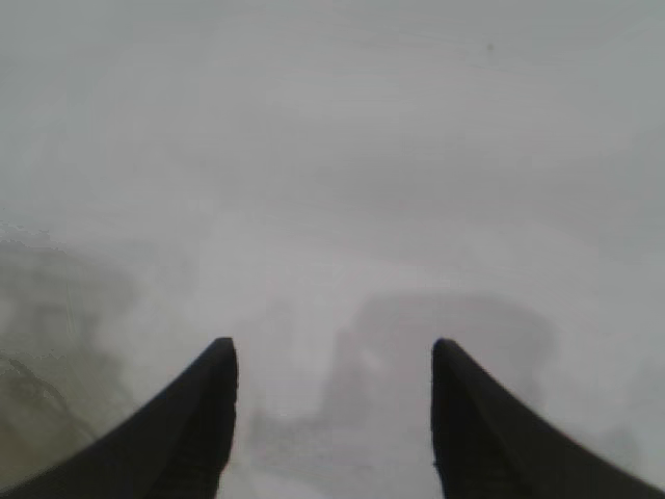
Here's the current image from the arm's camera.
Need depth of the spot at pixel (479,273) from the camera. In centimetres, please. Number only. 26
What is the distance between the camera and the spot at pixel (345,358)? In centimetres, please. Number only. 27
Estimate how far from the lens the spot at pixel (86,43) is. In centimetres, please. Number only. 37
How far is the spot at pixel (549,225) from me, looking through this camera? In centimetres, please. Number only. 26
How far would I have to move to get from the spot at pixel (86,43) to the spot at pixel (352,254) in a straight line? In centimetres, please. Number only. 25
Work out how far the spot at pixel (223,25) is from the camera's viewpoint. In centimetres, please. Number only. 35
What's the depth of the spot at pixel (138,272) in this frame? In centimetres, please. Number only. 31
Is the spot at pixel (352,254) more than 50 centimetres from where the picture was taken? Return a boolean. false
